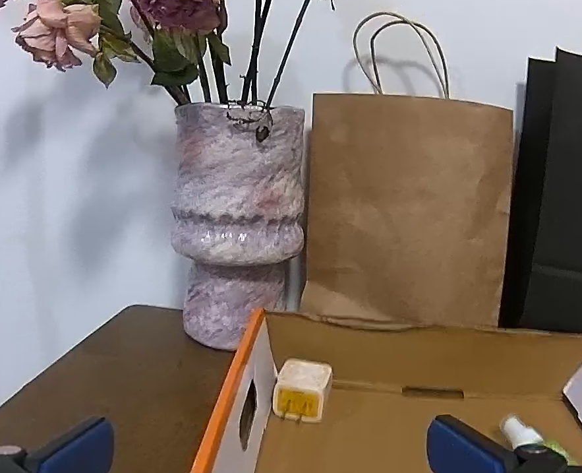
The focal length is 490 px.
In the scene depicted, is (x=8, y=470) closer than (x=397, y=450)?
Yes

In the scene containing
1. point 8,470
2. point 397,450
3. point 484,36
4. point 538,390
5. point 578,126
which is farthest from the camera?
point 484,36

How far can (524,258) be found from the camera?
42.8cm

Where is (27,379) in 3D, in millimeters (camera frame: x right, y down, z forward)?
(-434, 225, 701)

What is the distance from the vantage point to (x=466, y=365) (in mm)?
412

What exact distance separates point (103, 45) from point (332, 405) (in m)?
0.373

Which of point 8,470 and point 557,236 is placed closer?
point 8,470

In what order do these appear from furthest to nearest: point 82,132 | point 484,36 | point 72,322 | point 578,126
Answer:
point 72,322, point 82,132, point 484,36, point 578,126

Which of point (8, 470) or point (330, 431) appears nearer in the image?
point (8, 470)

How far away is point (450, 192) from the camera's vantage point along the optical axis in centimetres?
45.6

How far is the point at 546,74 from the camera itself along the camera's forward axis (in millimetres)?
416

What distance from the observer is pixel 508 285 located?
473 mm

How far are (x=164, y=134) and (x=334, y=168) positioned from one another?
21.6cm

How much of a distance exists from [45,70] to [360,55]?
41.0cm

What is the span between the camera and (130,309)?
57.5cm

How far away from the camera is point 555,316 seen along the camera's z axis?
411 millimetres

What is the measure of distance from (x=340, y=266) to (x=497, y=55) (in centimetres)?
29.1

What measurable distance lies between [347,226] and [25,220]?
0.459 metres

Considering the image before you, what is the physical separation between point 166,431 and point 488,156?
38.1 centimetres

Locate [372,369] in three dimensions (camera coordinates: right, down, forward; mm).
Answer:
(72, 116, 420)

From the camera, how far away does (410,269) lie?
47.1 cm

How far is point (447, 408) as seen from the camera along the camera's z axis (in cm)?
39.7

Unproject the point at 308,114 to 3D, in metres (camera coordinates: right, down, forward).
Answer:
(0.019, -0.135, 0.532)
